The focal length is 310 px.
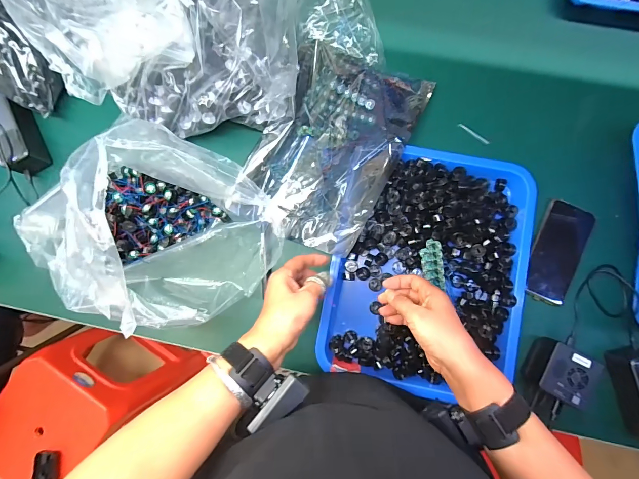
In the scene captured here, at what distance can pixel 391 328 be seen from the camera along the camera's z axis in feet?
1.626

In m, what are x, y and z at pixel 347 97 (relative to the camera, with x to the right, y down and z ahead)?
(0.046, -0.232, 0.513)

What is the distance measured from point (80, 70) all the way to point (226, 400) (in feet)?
1.364

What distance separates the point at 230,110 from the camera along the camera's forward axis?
1.622 feet

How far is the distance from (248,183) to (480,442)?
0.452m

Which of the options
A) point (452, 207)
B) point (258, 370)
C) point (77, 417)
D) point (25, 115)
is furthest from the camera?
point (77, 417)

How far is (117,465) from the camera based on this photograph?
0.247 meters

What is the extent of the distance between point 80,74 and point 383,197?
440mm

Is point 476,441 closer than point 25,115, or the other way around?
point 476,441

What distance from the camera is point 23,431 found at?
31.17 inches

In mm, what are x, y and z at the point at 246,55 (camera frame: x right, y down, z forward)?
(-108, -271, 466)

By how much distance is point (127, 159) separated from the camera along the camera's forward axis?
1.697 feet

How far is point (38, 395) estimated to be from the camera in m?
0.798

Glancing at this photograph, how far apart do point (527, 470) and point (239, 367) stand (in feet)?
0.912

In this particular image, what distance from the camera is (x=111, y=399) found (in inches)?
33.44

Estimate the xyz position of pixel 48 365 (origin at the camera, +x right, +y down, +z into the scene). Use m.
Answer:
(-0.694, 0.322, 0.806)

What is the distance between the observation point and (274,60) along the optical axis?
492 millimetres

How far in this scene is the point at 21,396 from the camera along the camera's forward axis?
797mm

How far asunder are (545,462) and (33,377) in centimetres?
107.0

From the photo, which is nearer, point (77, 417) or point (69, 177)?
point (69, 177)

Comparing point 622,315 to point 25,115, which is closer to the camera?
point 622,315

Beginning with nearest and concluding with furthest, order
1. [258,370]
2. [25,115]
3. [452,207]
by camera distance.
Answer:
[258,370] < [452,207] < [25,115]

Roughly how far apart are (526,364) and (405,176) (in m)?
0.362
